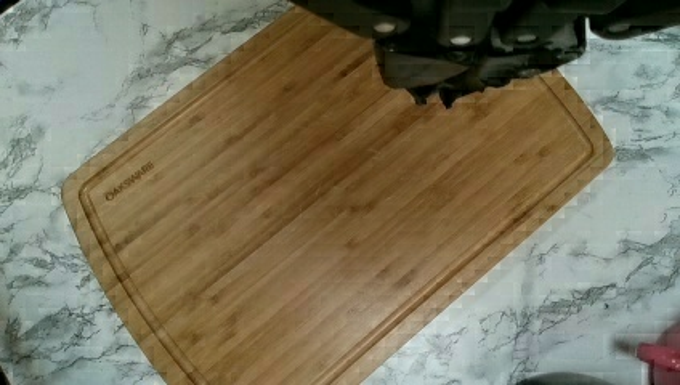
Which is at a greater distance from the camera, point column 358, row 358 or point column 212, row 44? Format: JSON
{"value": "point column 212, row 44"}
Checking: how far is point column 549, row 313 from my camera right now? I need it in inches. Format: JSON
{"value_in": 16.2}
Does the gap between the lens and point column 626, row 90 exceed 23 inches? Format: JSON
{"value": false}
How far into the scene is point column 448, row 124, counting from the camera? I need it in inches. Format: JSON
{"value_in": 17.0}
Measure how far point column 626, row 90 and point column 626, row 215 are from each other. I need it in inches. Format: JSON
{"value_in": 4.5}
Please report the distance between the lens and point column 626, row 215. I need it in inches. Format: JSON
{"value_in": 16.8}
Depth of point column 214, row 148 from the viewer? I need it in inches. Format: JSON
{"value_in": 17.3}
